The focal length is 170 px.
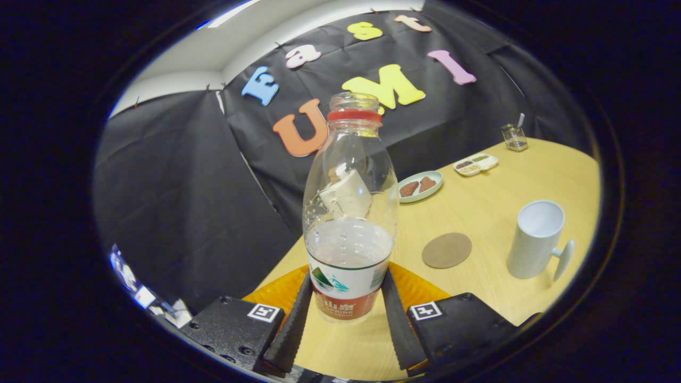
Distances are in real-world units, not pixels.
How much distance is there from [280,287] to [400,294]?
7.9cm

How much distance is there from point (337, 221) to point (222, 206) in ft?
2.91

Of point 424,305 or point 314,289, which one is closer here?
point 424,305

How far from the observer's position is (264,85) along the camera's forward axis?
0.77 m

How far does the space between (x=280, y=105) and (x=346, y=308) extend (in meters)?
1.03

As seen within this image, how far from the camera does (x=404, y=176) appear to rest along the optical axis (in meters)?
0.75

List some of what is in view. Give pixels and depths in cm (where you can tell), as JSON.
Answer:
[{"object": "round cork coaster", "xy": [447, 250], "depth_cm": 27.7}, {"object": "white handled cup", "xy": [536, 239]}, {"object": "oval plate", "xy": [421, 186], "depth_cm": 56.8}, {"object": "wooden table", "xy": [490, 196], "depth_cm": 33.3}, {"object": "clear plastic bottle", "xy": [349, 213]}]

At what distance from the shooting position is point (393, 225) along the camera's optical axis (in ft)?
0.32

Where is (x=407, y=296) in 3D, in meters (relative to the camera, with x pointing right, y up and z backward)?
(0.037, -0.068, -0.085)

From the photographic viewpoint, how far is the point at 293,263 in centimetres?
50.2

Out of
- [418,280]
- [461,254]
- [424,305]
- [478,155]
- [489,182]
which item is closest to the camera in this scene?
[424,305]

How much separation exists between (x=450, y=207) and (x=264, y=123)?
3.292 ft

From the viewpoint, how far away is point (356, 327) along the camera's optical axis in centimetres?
20.7

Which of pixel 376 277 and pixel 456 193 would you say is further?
pixel 456 193

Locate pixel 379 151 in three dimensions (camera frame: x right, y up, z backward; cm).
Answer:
(1.8, 2.9, -8.9)

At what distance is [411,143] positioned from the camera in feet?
2.29

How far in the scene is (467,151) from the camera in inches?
25.72

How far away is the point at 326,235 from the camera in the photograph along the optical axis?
9.1 cm
